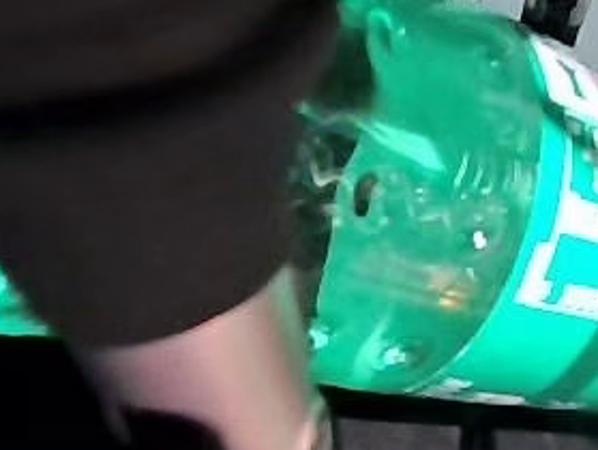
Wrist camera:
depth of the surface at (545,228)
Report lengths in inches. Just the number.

4.0

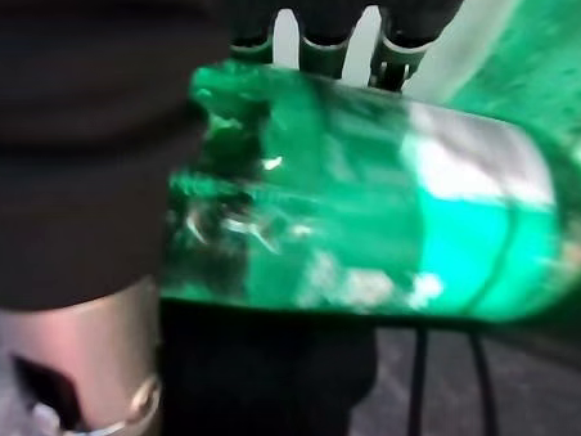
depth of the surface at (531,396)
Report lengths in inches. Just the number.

5.8

